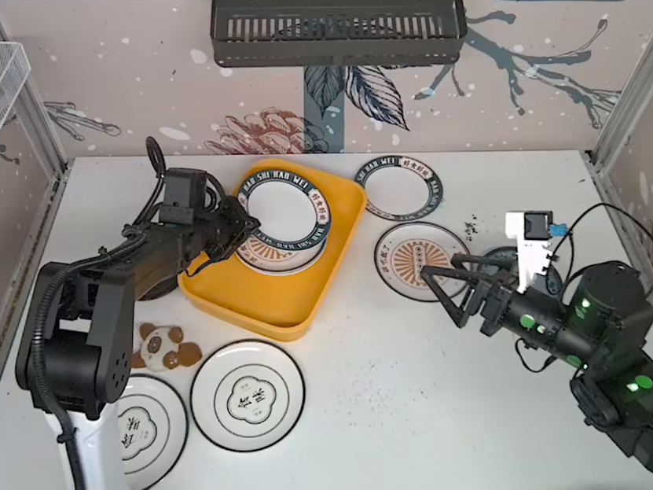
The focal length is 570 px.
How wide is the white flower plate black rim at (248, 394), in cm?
17.2
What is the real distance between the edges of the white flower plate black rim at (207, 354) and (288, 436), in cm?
18.1
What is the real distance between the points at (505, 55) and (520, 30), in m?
0.059
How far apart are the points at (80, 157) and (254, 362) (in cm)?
62.9
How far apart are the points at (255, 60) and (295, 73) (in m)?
0.210
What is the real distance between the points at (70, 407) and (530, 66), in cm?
98.9
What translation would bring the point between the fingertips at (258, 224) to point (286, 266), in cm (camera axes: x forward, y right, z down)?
1.5, 5.0, 7.5
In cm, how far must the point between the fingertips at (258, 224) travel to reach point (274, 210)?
9.9
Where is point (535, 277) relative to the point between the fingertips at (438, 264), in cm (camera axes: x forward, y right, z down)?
-6.5, 9.5, 0.8
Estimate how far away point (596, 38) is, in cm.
105.5
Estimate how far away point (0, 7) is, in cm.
99.5
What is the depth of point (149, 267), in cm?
66.5
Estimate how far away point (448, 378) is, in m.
0.925
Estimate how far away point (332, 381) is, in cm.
91.2
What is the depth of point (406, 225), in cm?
109.9
